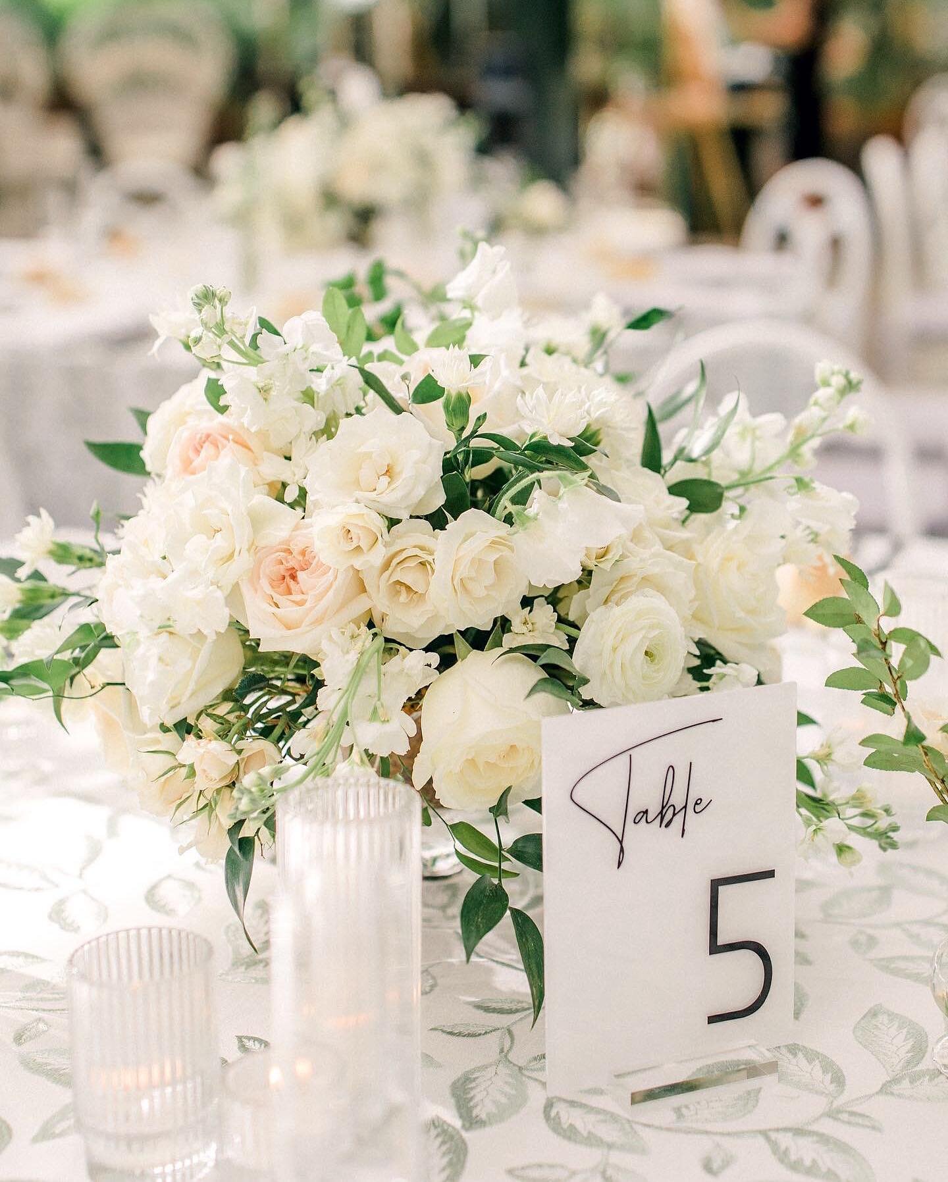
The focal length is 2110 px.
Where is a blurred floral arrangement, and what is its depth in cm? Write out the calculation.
Pixel: (343, 166)
Edge pixels: (215, 199), (473, 135)
Size in the image = sqrt((473 - 215)^2 + (199 - 135)^2) = 266 px
True size: about 36.5 cm
Distance from the camera = focal length * true size / size in the image = 2110 * 36.5 / 266 = 289.5 cm
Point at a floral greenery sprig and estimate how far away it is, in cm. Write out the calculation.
Pixel: (885, 678)
Edge pixels: (838, 557), (940, 819)
Size in the image = sqrt((940 - 838)^2 + (819 - 557)^2) = 281 px
True size: about 15.2 cm
Distance from the camera = focal length * true size / size in the image = 2110 * 15.2 / 281 = 114.1 cm
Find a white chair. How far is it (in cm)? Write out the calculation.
Pixel: (789, 393)
Edge pixels: (706, 331), (916, 511)
Size in the image = sqrt((916 - 706)^2 + (511 - 331)^2) = 277 px
True size: about 32.0 cm
Distance from the camera = focal length * true size / size in the image = 2110 * 32.0 / 277 = 243.8 cm
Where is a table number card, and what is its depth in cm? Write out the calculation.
Pixel: (667, 883)
Edge pixels: (631, 1071), (699, 695)
Size in the image = sqrt((699 - 631)^2 + (1071 - 695)^2) = 382 px
True size: about 20.6 cm
Distance from the camera = focal length * true size / size in the image = 2110 * 20.6 / 382 = 113.8 cm
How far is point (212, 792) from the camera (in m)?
1.164
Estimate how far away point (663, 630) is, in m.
1.137
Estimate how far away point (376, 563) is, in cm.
113.6
